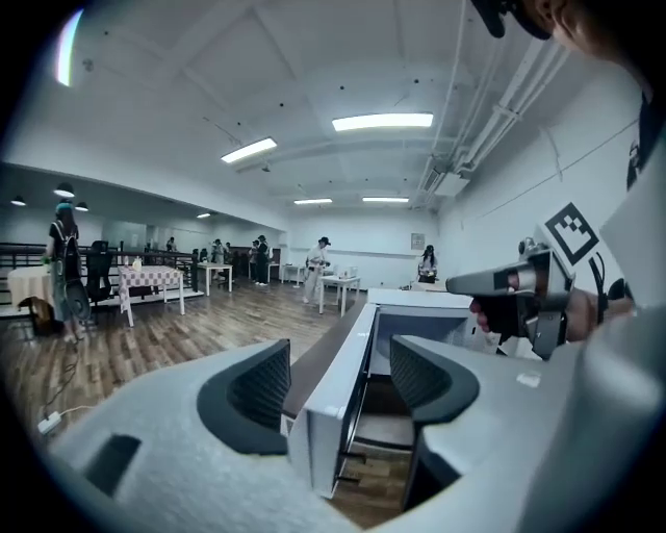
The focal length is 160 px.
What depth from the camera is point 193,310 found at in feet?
7.150

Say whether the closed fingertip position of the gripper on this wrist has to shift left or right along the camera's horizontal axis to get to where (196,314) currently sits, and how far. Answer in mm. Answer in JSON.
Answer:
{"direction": "left", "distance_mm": 2405}

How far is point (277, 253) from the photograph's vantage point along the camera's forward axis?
598.4cm

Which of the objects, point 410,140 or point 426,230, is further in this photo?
point 426,230

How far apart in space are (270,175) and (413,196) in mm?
4205

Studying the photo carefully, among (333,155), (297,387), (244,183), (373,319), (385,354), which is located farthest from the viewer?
(244,183)

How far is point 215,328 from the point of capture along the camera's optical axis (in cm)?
184.4

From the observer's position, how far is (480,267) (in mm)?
2282

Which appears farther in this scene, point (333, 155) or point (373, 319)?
point (333, 155)

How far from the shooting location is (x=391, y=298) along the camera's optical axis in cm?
50.6

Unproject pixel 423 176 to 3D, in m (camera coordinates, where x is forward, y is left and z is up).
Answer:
(2.734, -1.755, 1.788)

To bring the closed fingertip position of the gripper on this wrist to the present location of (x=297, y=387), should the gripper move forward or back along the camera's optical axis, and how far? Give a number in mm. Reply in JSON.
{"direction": "forward", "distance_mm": 271}

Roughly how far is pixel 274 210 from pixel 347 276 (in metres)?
3.835

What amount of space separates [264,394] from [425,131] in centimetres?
345.7

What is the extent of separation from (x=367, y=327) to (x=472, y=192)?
3864 mm

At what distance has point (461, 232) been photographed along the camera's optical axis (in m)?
3.052

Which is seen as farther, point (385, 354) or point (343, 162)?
point (343, 162)

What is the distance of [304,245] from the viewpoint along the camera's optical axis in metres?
5.936

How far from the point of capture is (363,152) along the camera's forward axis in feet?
9.491

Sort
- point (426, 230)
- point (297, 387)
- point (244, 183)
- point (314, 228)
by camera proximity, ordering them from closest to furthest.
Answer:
point (297, 387)
point (244, 183)
point (426, 230)
point (314, 228)

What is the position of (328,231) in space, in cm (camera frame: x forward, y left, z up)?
(569.0, 32.0, 118.6)

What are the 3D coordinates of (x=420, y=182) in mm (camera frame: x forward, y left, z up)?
(2980, -1836, 1780)

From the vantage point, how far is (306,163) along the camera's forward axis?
3467 mm

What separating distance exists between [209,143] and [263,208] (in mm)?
2508

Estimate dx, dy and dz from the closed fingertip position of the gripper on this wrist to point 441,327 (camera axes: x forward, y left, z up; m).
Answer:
(0.345, -0.348, -0.163)

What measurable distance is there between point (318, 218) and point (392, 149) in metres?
3.693

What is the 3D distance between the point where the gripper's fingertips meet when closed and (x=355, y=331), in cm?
15.0
